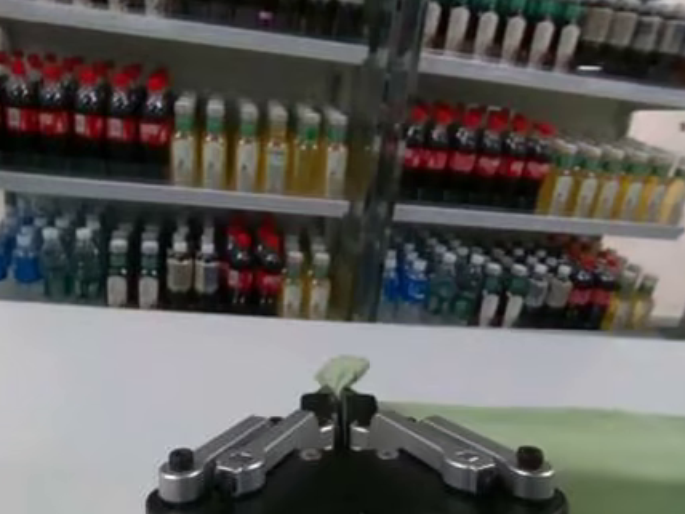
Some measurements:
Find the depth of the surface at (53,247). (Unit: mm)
1186 mm.
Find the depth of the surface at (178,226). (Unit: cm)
139.6 cm.
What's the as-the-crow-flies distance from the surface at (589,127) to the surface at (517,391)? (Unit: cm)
157.8 cm.
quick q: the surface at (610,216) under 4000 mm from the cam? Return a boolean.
True
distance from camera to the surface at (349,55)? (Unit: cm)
122.9 cm.
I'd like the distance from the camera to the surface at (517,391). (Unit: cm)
45.1 cm.
